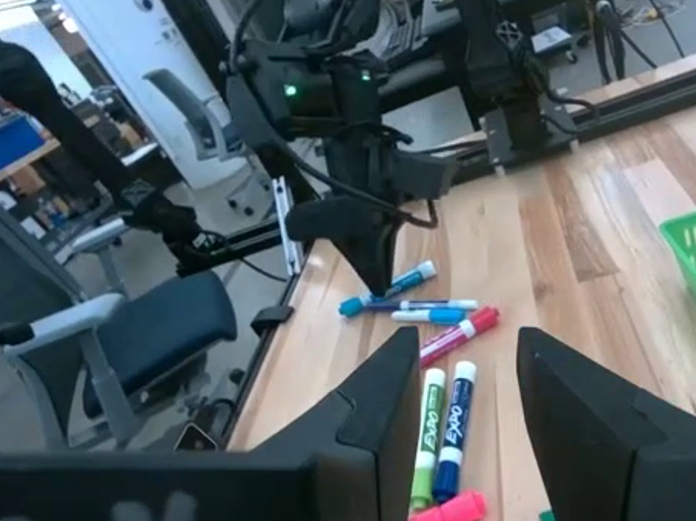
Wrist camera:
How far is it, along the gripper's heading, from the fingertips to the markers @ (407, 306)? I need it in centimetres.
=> 38.9
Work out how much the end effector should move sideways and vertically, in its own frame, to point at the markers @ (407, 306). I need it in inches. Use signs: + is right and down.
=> -1.1, 7.2
